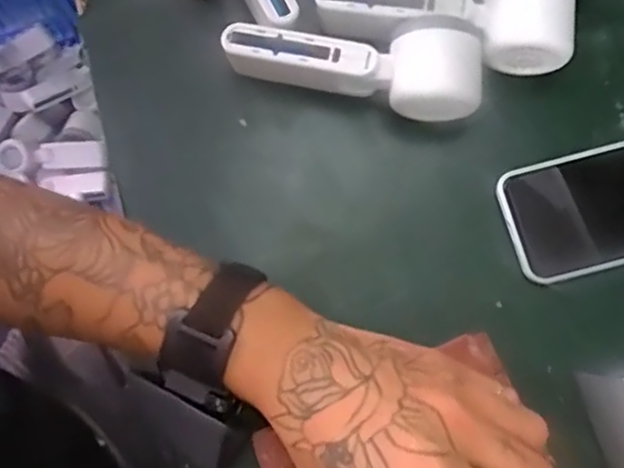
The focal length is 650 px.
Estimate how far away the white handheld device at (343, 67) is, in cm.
42.5
